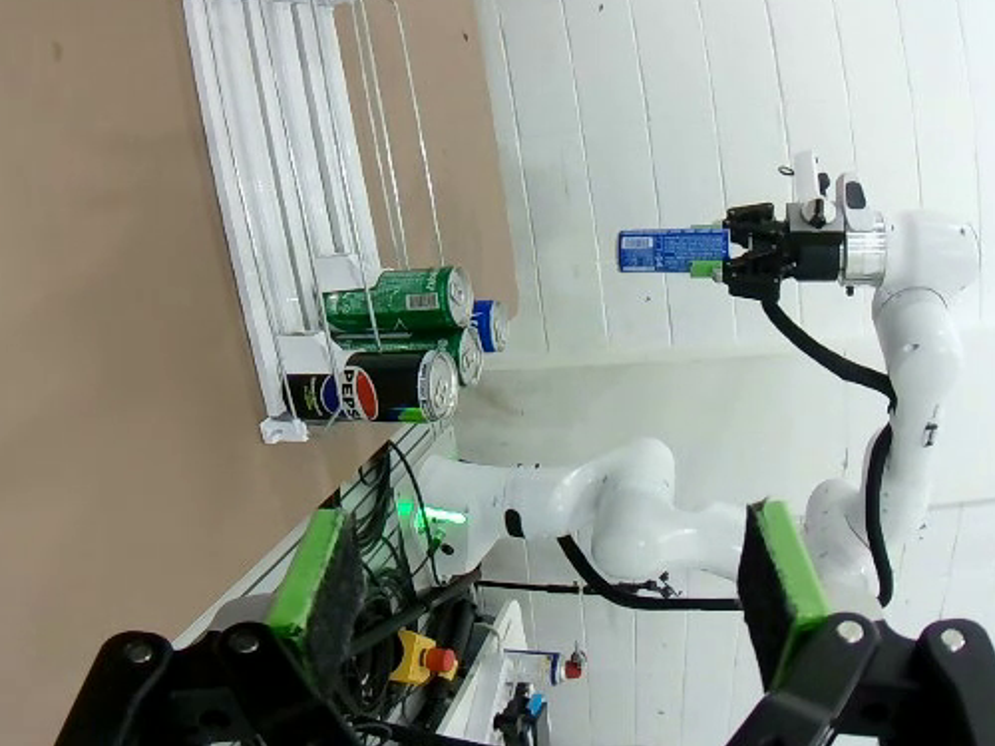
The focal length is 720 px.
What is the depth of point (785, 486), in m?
1.862
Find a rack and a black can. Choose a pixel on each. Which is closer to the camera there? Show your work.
Rack: pixel (275, 100), depth ~ 59.2 cm
Black can: pixel (408, 386), depth ~ 52.4 cm
Comparison: 52.4 < 59.2
Answer: black can
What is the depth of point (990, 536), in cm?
167.1
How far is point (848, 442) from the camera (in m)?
1.771
